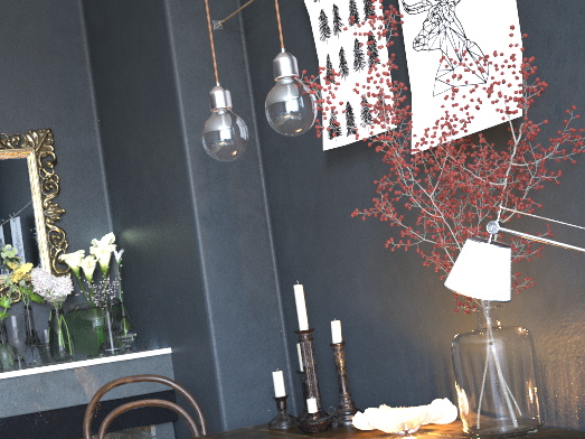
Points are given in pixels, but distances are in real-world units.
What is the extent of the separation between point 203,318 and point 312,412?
1077 mm

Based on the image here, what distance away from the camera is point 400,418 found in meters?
2.36

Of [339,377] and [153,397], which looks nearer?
[339,377]

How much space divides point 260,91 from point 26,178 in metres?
1.34

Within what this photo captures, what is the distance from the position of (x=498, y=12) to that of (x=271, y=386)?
182 centimetres

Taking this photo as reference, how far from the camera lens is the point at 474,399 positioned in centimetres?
212

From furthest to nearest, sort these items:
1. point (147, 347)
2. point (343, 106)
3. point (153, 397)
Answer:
point (147, 347) > point (153, 397) > point (343, 106)

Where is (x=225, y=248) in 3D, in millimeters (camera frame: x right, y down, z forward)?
(-250, 106, 3674)

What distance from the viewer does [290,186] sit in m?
3.58

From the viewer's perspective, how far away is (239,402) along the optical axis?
11.9 feet

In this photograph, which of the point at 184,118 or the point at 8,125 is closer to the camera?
the point at 184,118

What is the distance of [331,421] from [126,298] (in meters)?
2.08

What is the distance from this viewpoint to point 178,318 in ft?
12.8

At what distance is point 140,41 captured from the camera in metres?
4.01

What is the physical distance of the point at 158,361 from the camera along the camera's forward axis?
401 centimetres

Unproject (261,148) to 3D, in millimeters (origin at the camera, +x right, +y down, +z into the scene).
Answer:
(-120, -266, 3780)

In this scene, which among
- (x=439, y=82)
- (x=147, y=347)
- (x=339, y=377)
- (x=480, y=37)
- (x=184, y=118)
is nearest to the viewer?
(x=480, y=37)

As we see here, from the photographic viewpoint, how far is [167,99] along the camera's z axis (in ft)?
12.4

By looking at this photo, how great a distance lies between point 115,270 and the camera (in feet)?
15.1

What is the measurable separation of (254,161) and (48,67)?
1.38 meters

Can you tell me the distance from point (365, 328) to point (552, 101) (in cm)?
112

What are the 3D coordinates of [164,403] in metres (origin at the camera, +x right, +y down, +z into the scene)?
(-0.41, 0.59, 3.14)

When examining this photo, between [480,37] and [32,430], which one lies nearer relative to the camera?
[480,37]
